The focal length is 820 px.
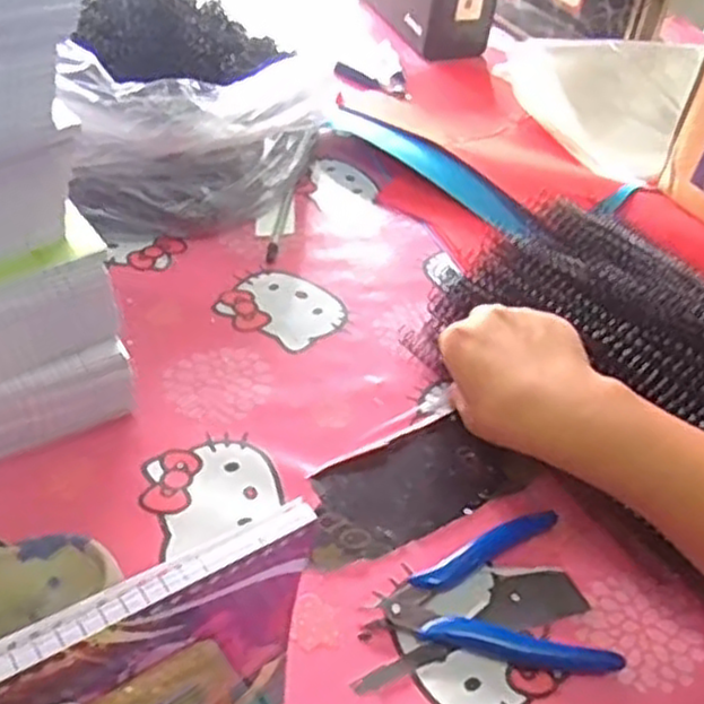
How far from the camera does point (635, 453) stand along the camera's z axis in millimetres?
395

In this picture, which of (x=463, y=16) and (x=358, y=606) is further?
(x=463, y=16)

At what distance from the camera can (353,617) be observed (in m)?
0.411

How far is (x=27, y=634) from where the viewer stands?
235mm

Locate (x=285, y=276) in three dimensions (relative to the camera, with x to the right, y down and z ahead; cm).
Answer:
(-4.9, -5.5, 59.5)

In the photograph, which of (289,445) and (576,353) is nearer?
(576,353)

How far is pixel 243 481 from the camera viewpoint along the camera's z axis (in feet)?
1.518

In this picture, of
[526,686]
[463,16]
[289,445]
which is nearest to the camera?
[526,686]

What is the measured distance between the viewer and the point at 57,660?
229 mm

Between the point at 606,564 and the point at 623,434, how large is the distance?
0.091 meters

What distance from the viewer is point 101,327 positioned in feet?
1.424

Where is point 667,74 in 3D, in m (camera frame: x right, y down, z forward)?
(0.315, -0.278, 0.819)

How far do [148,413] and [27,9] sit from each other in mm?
242

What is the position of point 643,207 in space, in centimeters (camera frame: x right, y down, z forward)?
(24.1, -12.0, 68.0)

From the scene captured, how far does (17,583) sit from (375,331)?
10.84 inches

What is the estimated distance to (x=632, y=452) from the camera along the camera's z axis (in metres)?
0.396

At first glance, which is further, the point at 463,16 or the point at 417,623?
the point at 463,16

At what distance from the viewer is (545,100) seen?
78.5 centimetres

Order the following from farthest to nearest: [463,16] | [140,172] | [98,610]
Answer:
1. [463,16]
2. [140,172]
3. [98,610]

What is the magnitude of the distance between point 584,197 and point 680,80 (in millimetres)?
244

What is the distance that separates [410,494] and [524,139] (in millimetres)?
445

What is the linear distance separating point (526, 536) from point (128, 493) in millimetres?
219

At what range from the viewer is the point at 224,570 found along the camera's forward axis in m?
0.253
